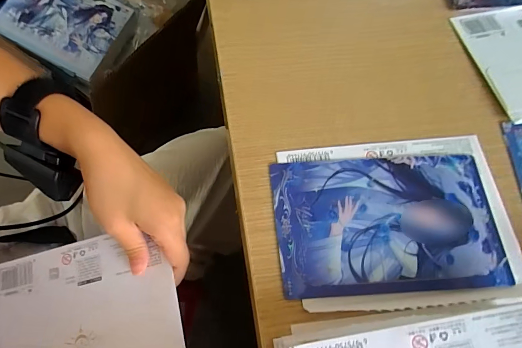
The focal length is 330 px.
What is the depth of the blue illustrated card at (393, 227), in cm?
25.9
